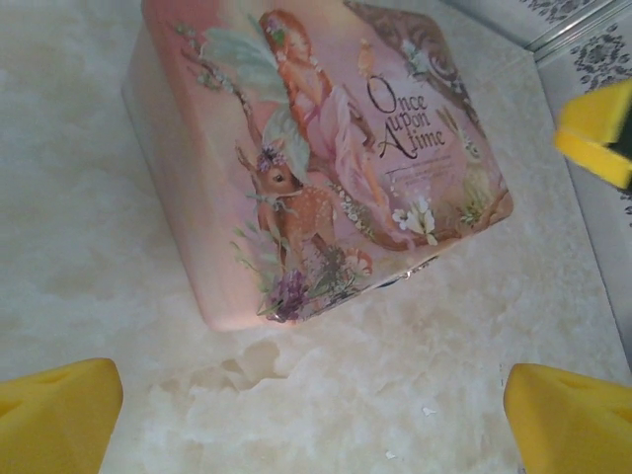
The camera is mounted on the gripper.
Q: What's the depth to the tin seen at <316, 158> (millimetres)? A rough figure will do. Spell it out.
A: two hundred five millimetres
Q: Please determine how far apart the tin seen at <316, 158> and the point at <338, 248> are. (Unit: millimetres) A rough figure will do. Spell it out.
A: forty-nine millimetres
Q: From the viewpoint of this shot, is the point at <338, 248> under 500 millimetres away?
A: yes
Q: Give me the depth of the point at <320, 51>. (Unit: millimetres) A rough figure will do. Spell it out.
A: two hundred twenty-nine millimetres
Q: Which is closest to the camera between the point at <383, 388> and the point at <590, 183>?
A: the point at <383, 388>
